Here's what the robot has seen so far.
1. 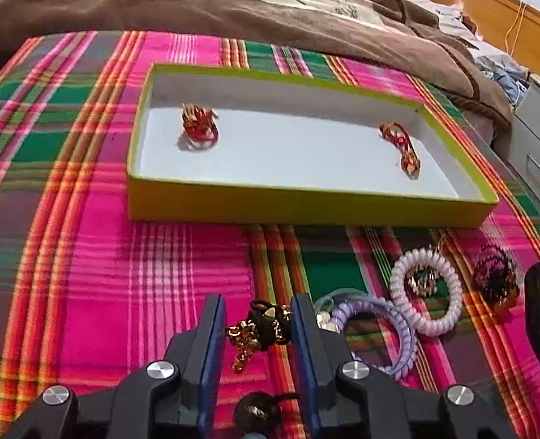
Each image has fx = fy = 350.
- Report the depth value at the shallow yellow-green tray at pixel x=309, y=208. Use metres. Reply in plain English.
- It's 0.206 metres away.
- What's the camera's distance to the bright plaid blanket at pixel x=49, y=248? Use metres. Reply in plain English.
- 0.161 metres from the camera.
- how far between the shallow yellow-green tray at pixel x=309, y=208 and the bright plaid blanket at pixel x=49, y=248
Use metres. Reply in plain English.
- It comes to 0.151 metres.
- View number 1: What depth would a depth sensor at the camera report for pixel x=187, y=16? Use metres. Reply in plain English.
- Maybe 0.645 metres.
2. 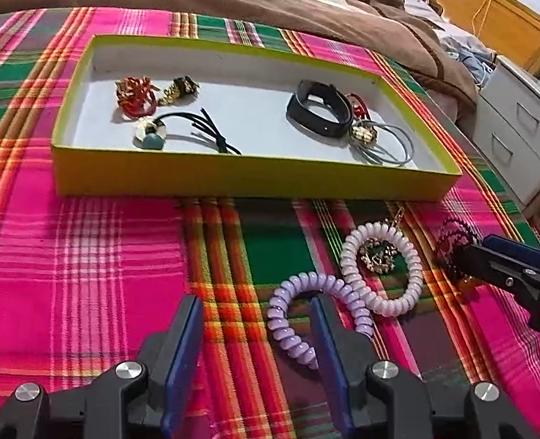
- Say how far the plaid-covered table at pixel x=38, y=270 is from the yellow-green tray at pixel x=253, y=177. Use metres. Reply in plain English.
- approx 0.121 metres
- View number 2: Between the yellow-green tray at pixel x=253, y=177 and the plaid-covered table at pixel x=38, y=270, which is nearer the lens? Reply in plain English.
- The plaid-covered table is in front.
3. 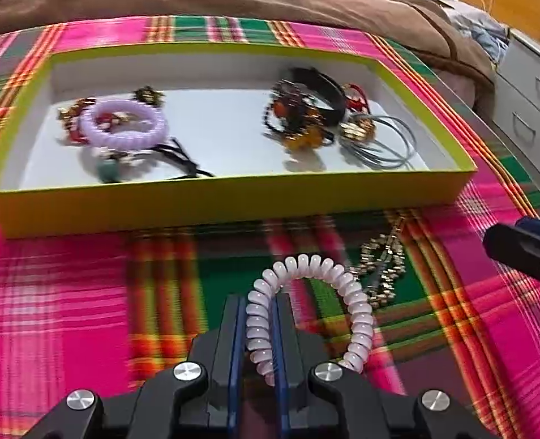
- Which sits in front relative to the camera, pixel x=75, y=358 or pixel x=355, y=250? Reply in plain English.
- It looks like pixel x=75, y=358 is nearer.
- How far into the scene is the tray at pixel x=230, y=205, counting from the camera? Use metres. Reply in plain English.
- Close to 0.162 metres.
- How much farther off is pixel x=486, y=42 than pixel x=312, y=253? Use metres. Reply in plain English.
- Just about 0.753 metres.
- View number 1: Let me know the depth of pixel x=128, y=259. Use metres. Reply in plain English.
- Its depth is about 0.173 metres.
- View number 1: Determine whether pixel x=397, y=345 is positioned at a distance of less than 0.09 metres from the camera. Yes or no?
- no
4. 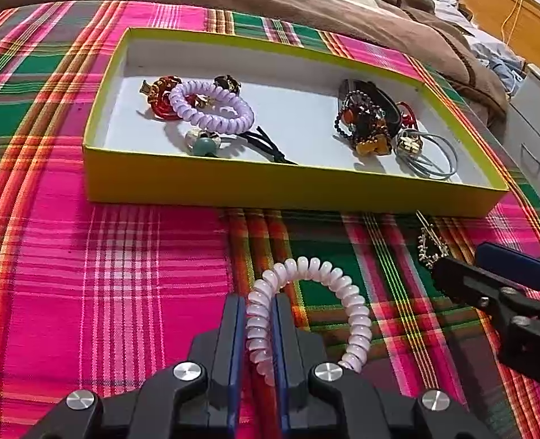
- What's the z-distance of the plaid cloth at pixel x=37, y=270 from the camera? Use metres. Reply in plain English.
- Estimated at 0.124 metres.
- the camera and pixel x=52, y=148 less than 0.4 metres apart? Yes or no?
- yes
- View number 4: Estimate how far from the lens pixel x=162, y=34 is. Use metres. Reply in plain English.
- 0.229 metres or so.
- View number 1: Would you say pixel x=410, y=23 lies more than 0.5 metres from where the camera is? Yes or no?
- yes
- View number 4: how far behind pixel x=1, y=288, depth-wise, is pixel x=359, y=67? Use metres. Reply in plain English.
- Something like 0.175 metres.
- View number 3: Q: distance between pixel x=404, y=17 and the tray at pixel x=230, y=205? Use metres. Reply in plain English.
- 0.926 metres
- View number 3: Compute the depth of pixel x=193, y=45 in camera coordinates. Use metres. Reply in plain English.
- Close to 0.238 metres.
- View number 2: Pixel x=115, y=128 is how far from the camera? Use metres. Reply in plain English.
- 0.205 metres, roughly.
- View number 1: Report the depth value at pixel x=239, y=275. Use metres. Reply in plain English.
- Pixel x=239, y=275 sits about 0.184 metres away.
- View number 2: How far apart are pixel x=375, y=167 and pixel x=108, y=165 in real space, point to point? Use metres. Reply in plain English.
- About 0.152 metres, straight-line.
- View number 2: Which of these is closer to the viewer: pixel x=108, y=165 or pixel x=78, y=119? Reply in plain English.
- Should be pixel x=108, y=165.
